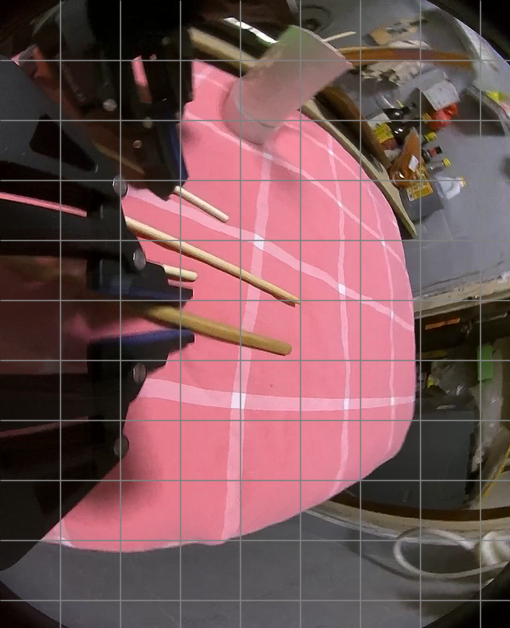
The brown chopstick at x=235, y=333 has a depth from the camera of 138mm.
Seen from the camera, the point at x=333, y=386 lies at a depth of 183mm.
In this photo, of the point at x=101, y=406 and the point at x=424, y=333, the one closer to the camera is the point at x=101, y=406.
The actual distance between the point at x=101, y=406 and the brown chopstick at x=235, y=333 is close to 88mm.
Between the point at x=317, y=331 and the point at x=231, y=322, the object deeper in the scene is the point at x=317, y=331.
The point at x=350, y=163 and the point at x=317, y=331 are 313mm apart.
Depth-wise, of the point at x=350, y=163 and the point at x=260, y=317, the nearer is the point at x=260, y=317.
